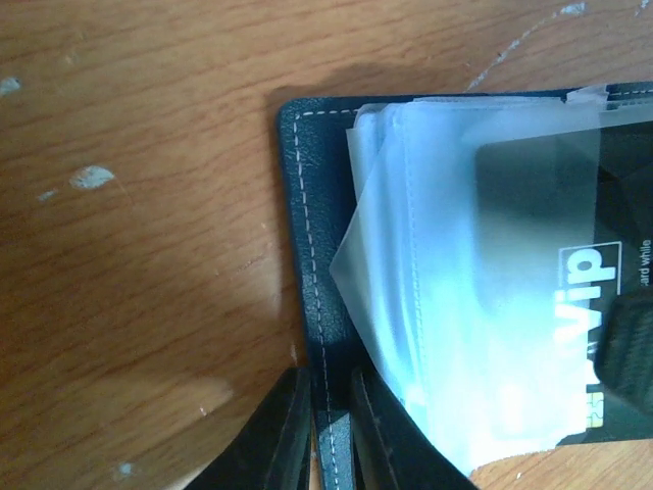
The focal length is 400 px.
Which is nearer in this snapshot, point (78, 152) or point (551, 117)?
point (78, 152)

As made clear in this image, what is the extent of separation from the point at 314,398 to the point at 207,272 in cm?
4.0

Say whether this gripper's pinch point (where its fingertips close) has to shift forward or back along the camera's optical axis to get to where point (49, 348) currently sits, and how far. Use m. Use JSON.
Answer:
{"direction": "back", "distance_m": 0.022}

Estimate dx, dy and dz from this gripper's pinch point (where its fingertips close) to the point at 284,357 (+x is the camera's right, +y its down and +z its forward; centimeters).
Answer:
(-1.1, -0.9, -0.1)

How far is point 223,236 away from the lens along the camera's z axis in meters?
0.083

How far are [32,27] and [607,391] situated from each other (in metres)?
0.153

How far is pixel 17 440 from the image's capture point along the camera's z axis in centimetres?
7.3

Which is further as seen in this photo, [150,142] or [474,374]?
[474,374]

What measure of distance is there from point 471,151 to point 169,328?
7.6 centimetres

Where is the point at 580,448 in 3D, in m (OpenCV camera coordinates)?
(0.102, 0.080, 0.156)

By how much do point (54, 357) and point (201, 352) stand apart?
0.027 meters

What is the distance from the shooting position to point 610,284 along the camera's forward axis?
0.101m

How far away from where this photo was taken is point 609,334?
0.105 metres

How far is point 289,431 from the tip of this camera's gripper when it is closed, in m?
0.027

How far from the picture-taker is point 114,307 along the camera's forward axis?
0.077 metres

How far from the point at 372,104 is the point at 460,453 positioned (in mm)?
90

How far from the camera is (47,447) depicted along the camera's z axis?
0.248 feet

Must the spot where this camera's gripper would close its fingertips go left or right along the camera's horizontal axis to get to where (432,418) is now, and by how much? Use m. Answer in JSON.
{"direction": "right", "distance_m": 0.025}

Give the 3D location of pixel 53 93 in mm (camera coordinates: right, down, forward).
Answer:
(-46, -26, 67)

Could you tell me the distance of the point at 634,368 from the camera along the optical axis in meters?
0.105

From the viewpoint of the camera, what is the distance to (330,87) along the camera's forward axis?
0.289 ft

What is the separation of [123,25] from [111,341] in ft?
0.192

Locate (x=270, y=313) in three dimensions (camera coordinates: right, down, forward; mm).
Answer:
(-12, 15, 91)

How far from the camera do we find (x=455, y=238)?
92mm
